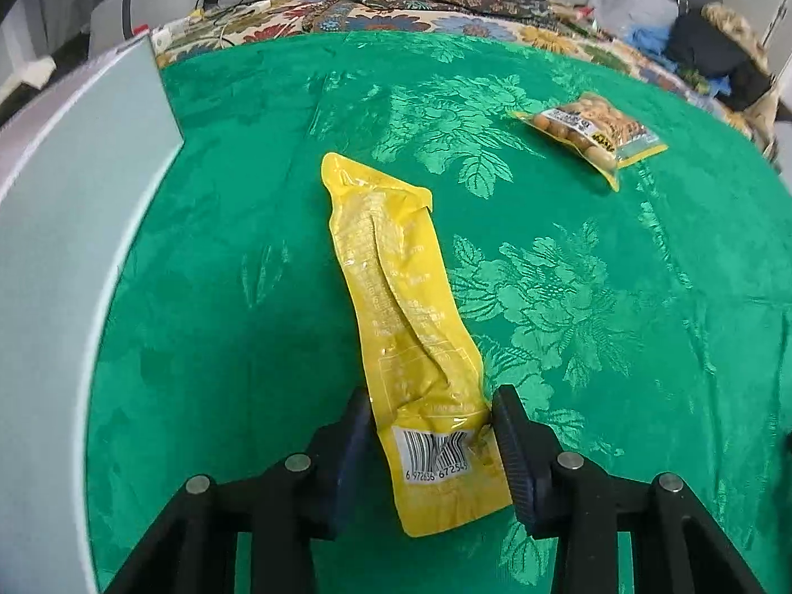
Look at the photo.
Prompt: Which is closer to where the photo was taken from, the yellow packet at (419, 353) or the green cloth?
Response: the yellow packet

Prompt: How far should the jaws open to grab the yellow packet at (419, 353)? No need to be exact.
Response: approximately 4 centimeters

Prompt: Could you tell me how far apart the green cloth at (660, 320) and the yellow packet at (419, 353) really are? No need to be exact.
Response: approximately 14 centimeters

